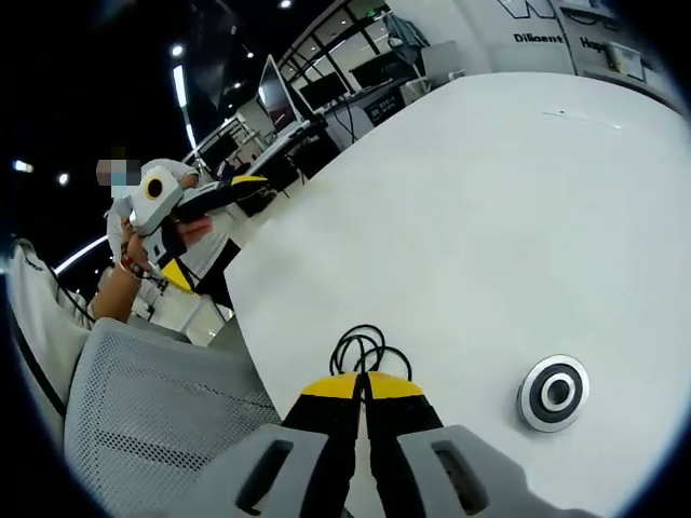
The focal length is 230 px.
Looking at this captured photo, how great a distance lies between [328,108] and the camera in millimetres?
2163

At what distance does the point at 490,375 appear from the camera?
0.105 meters

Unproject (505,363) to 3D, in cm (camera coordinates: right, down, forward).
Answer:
(8.8, 5.7, 10.4)

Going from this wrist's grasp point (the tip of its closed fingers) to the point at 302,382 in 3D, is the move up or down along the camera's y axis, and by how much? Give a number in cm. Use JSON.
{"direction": "down", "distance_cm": 3.6}

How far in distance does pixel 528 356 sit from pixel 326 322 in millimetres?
164

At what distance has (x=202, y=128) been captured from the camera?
3.594 metres

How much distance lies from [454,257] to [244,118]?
573.2cm

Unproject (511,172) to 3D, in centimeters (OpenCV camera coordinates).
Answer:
(17.2, -10.3, 19.5)

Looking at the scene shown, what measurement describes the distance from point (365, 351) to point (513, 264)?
12.8 centimetres

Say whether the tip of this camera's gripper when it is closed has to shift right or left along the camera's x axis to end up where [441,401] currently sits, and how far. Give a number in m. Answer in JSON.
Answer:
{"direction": "right", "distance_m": 0.046}

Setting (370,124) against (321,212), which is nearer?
(321,212)

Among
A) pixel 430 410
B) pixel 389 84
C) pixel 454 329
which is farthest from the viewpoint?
pixel 389 84

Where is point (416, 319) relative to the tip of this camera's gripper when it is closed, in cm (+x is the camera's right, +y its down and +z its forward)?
(3.9, -2.3, 3.1)

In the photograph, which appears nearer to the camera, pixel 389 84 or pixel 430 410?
pixel 430 410

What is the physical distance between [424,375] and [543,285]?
101mm

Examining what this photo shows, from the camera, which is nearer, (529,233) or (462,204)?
(529,233)

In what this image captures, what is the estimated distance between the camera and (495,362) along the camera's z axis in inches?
4.26

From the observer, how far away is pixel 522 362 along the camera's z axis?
0.322 ft

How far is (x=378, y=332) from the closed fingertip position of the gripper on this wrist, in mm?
43

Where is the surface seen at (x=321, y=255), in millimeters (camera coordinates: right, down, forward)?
(-42, -12, 275)

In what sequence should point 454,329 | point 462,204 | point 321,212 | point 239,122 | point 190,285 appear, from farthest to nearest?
point 239,122
point 321,212
point 462,204
point 190,285
point 454,329

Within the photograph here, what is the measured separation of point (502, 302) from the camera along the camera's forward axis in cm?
12.8

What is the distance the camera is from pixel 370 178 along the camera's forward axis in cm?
34.5

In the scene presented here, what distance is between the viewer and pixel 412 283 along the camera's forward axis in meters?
0.179

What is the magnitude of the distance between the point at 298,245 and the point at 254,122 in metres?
5.490

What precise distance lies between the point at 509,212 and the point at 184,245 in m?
0.407

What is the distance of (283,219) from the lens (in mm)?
430
